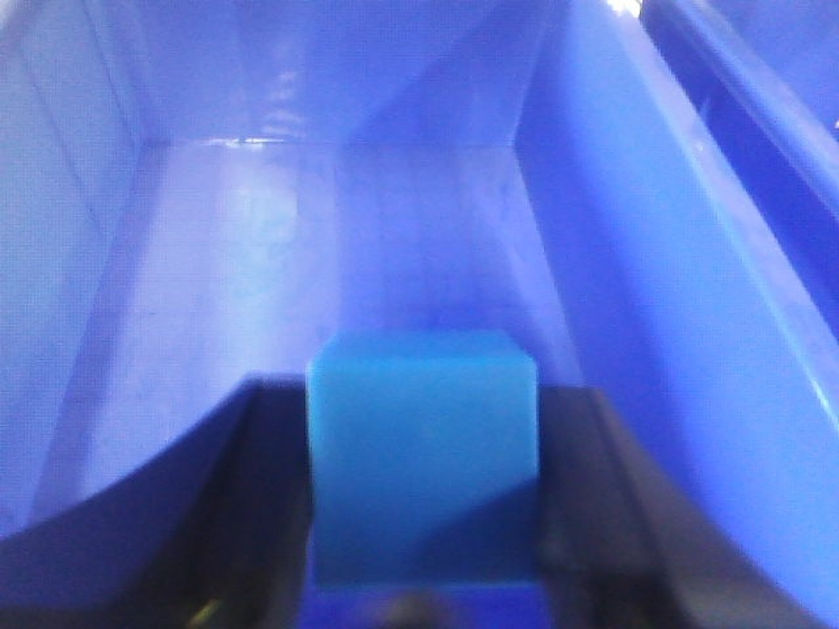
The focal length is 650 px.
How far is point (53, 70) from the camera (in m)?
0.373
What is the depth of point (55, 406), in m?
0.368
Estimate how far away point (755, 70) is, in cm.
35.9
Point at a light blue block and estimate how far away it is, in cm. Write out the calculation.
Pixel: (424, 433)
Edges: (421, 333), (425, 583)
Size in the image = √((425 - 421)² + (583 - 333)²) = 250 px
Real size ≈ 3.6 cm
Depth = focal length · real size / size in the image = 650 · 3.6 / 250 = 9.4 cm
